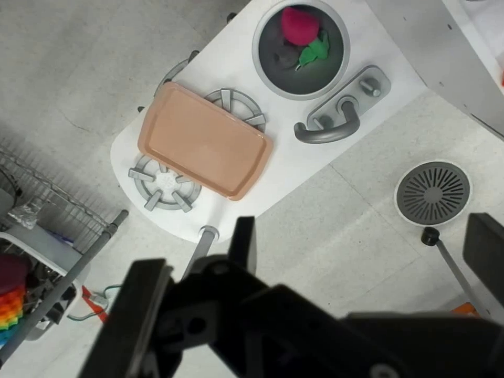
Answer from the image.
length the pink tray please
Tell me briefly. -> Probably 9.0 inches.
How far does the camera sit from the sink? Tell me briefly. -> Maybe 26.3 inches.
Tell me if the pink tray would slide into a 4 inches opening without touching the sides. -> no
What's the camera's distance to the beetroot plush? Tell me briefly. -> Its depth is about 24.4 inches.
